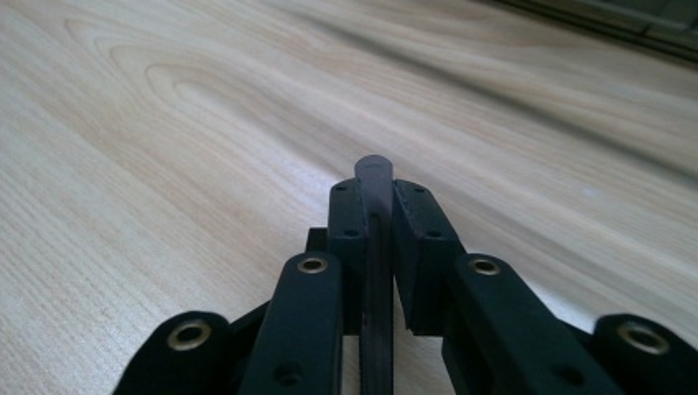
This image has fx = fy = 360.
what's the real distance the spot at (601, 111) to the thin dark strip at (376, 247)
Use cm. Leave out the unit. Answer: 12.4
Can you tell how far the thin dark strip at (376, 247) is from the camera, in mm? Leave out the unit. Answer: 95
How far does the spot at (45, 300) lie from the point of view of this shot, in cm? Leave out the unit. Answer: 11.6
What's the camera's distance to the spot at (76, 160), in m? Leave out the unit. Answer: 0.148
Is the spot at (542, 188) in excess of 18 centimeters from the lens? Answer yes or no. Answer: no
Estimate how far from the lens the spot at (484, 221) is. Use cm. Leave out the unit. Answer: 12.5
